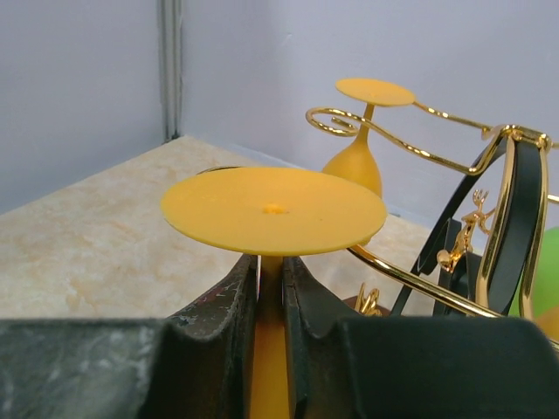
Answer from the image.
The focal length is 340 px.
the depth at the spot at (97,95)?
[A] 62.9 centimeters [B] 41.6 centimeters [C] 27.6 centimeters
[A] 62.9 centimeters
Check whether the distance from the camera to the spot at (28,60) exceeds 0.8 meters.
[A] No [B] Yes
[A] No
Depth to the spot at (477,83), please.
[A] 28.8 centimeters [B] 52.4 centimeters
[B] 52.4 centimeters
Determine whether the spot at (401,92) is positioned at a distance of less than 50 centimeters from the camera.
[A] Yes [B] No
[A] Yes
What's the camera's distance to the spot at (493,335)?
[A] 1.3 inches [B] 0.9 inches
[A] 1.3 inches
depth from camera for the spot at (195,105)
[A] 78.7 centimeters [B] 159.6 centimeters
[A] 78.7 centimeters
